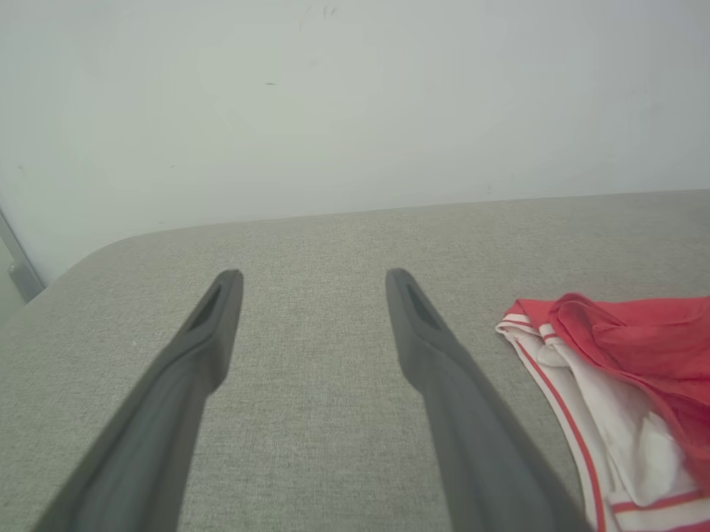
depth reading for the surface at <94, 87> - 57.5 centimeters
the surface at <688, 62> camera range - 58.0 centimeters
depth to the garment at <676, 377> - 20.1 centimeters
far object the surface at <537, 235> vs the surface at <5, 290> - the surface at <5, 290>
